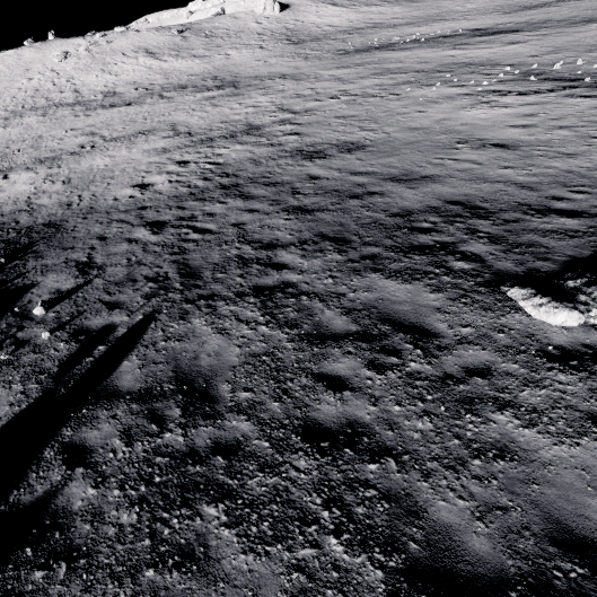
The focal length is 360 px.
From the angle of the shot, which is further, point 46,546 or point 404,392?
point 404,392

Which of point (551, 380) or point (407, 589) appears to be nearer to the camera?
point (407, 589)

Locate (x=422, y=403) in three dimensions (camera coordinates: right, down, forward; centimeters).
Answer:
(189, 160, 553)

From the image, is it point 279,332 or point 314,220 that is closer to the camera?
point 279,332

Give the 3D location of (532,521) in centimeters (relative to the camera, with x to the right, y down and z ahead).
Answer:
(260, 249, 406)

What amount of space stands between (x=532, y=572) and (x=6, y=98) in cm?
5949

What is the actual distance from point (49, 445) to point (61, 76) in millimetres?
56718

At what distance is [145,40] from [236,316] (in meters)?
62.0

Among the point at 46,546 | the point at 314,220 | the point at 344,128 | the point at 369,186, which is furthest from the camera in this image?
the point at 344,128

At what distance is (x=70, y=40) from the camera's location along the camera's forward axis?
54.0 m

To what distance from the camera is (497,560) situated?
3.80 meters

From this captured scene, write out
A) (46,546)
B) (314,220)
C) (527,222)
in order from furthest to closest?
(314,220), (527,222), (46,546)

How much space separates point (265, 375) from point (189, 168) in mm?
15046

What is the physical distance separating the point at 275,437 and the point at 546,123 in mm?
17618

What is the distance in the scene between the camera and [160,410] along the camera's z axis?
19.3ft

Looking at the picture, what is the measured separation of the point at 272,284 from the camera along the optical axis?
8.62 meters

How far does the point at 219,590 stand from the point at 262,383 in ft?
9.60

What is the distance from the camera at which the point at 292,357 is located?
6633 mm

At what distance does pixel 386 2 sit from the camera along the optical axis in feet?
214

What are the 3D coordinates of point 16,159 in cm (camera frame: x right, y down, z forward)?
(-2062, -1015, 2599)

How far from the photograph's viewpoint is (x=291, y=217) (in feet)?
38.5

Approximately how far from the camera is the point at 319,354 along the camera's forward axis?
6.61 metres

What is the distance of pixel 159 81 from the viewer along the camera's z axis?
130 ft
